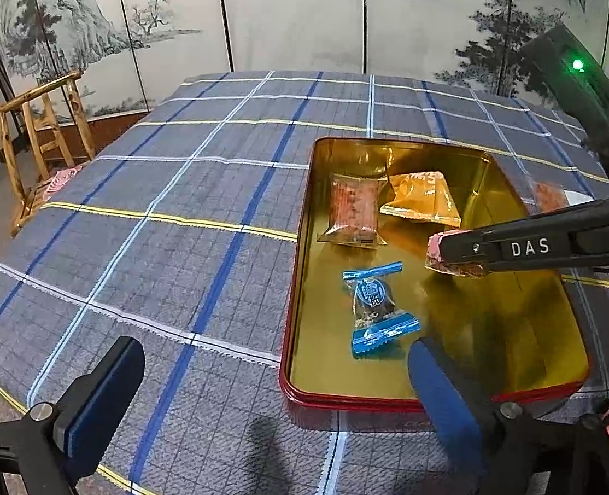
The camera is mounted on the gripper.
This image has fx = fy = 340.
| more distant: the blue-wrapped candy located at (374, 311) or the red-brown snack packet located at (353, 213) | red-brown snack packet |
| distance camera to the orange packet located at (423, 199) (inches) | 10.4 |
| closer to camera (the wooden chair located at (35, 140) vs the gold tin located at (470, 344)) | gold tin |
